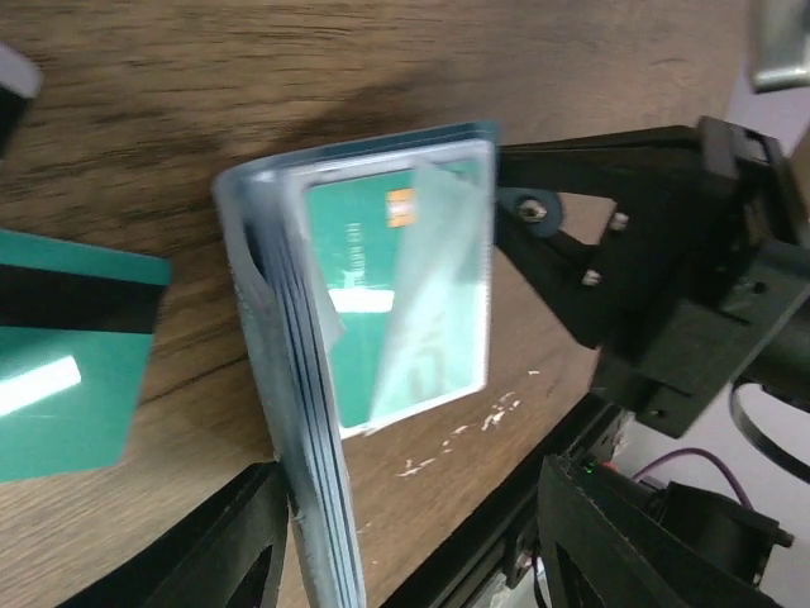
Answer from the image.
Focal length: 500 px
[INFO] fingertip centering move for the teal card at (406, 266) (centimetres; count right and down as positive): [-0.2, -2.1]
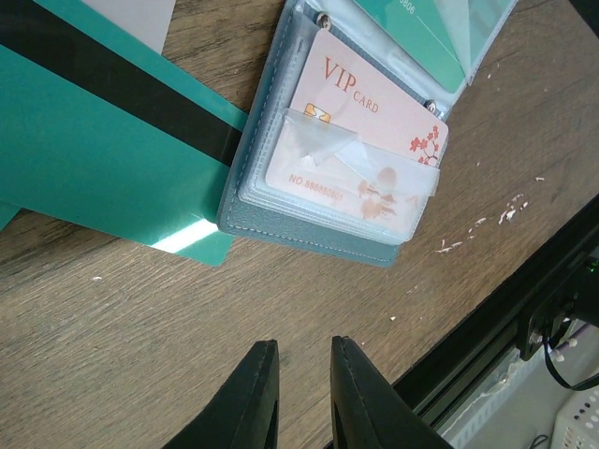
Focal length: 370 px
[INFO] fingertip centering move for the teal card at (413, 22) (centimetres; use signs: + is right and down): [4.2, -8.4]
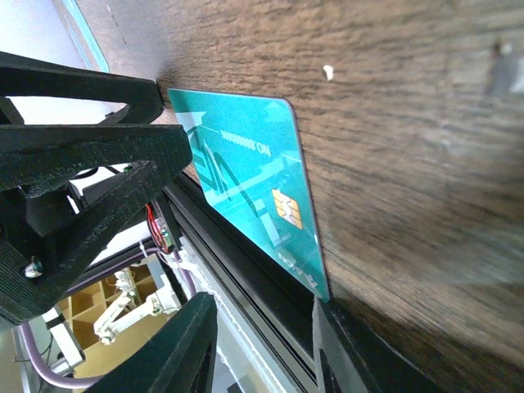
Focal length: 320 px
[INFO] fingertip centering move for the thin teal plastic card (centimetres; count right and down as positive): [-0.5, -4.3]
